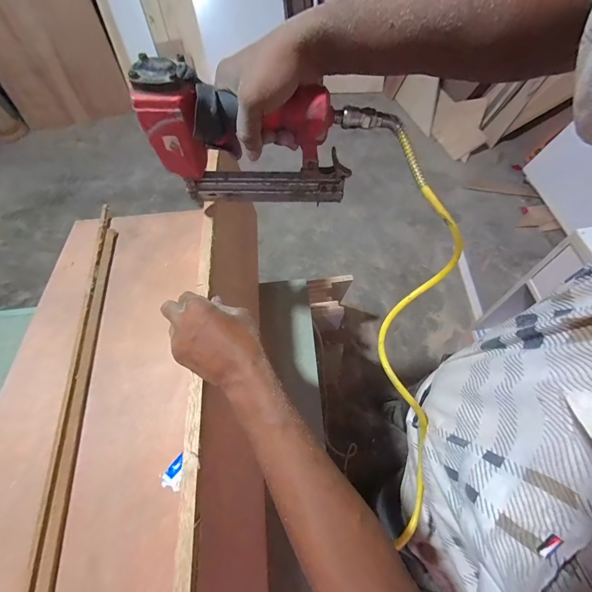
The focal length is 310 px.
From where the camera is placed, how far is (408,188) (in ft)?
6.541

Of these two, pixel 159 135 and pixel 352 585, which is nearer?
pixel 352 585

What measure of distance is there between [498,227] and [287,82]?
193.6 centimetres

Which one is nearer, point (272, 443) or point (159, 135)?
point (272, 443)

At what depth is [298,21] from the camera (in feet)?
0.872

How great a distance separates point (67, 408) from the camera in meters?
0.582

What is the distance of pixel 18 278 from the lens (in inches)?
78.28

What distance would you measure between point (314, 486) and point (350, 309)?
1.317 meters

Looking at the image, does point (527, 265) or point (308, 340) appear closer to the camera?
point (308, 340)

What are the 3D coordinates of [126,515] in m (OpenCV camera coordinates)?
(-0.268, 0.348, 0.490)

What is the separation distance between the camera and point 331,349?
40.18 inches

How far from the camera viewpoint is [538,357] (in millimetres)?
260

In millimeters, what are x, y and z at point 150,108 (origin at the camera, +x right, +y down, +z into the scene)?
(-141, -181, 300)

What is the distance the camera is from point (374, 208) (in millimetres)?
1961

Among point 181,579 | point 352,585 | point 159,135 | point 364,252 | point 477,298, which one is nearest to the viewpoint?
point 352,585

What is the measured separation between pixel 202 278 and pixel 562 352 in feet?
1.196

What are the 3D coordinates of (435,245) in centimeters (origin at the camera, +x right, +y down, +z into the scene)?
(81.0, -29.0, 179.0)

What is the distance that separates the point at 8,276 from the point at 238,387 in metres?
2.505

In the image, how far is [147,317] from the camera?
25.71 inches

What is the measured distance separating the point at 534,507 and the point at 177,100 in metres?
0.437

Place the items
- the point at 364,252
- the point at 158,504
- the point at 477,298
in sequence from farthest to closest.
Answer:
1. the point at 364,252
2. the point at 477,298
3. the point at 158,504

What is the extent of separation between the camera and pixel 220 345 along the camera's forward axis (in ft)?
1.017

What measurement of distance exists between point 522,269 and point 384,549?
181.0 centimetres
